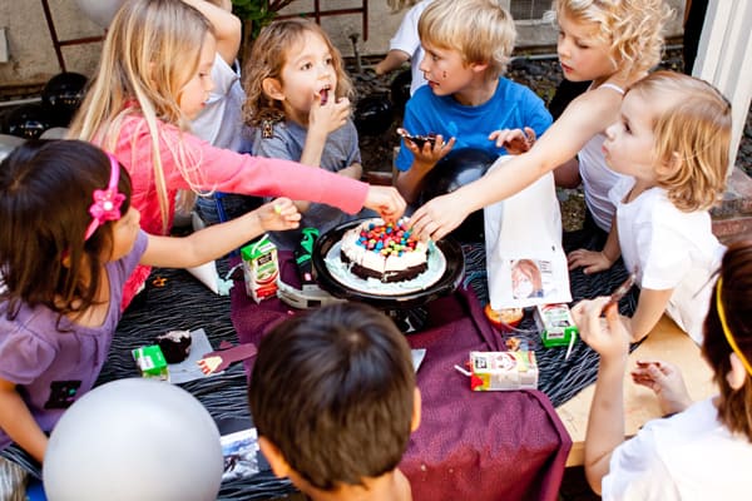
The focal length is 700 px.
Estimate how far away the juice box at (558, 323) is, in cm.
210.2
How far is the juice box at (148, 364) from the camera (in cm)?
193.4
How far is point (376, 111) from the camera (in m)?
4.859
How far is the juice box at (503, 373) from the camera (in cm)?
192.3
